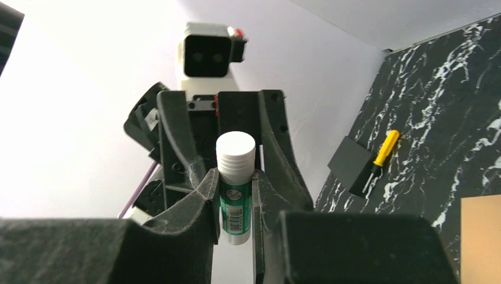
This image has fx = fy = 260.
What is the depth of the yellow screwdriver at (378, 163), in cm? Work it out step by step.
Physical span ≈ 15.0 cm
Opposite edges: (363, 193), (396, 130)
Span in the image = √((396 − 363)² + (193 − 130)²) = 71 px
Depth = focal length × physical span / span in the image = 260 × 15.0 / 71 = 54.9 cm
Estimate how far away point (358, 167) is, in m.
0.580
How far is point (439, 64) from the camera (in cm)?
51.2
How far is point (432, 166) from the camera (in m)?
0.426
